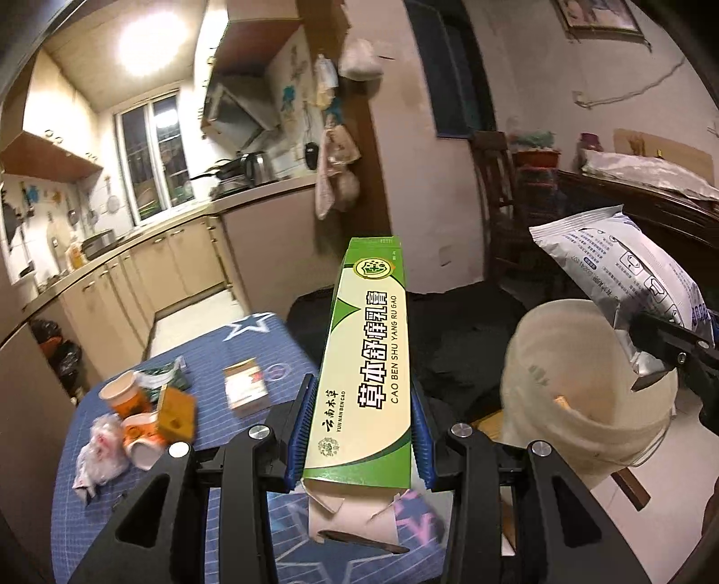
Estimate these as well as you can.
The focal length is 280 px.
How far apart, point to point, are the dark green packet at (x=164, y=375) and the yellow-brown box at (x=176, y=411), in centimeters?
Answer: ~13.7 cm
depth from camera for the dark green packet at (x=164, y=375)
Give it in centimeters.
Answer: ~39.3 cm
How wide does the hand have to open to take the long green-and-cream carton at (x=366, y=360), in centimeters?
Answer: ~3.4 cm
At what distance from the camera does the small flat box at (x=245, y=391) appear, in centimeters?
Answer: ~34.2 cm
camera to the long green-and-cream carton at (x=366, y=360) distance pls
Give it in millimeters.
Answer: ~108 mm
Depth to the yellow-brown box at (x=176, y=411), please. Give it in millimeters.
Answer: ~298 mm
